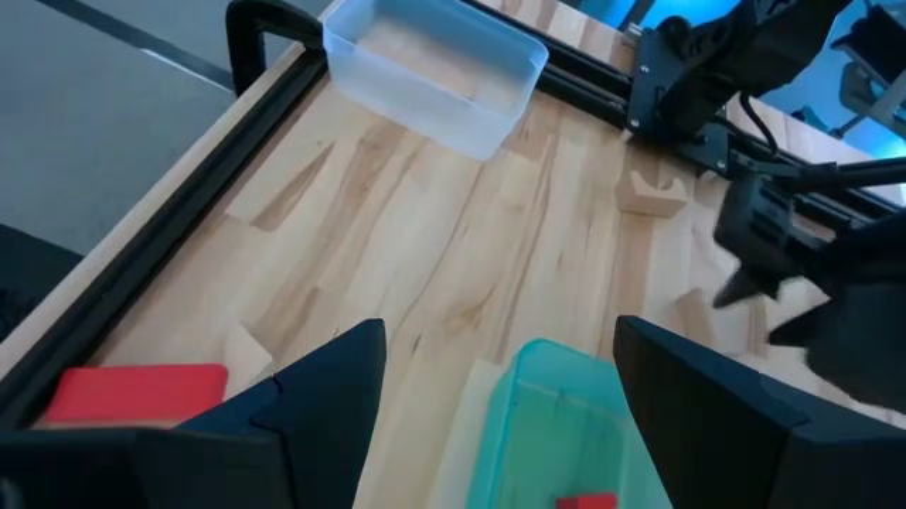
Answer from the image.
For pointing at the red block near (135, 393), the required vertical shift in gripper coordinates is down.
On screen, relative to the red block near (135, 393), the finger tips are higher.
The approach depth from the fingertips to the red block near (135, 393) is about 11 cm.
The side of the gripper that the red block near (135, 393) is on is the left.
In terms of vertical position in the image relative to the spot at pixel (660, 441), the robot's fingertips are further up.
